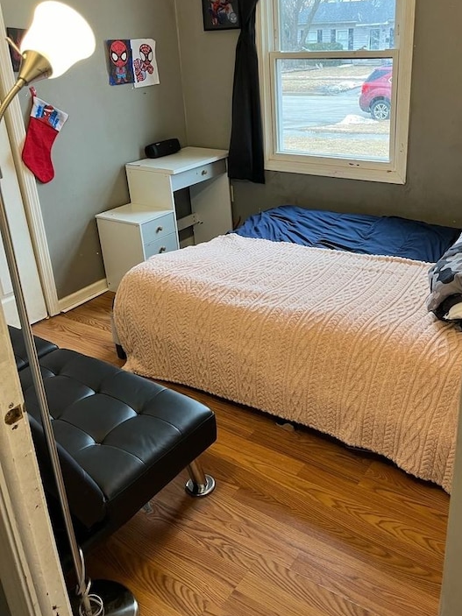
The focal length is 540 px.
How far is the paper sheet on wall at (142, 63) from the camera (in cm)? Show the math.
Endpoints: (142, 38), (147, 87)
Actual size ≈ 31.5 cm
Apparent size = √((147 - 142)² + (87 - 38)²) = 49 px
Depth = focal length × actual size / apparent size = 540 × 31.5 / 49 = 347.1 cm
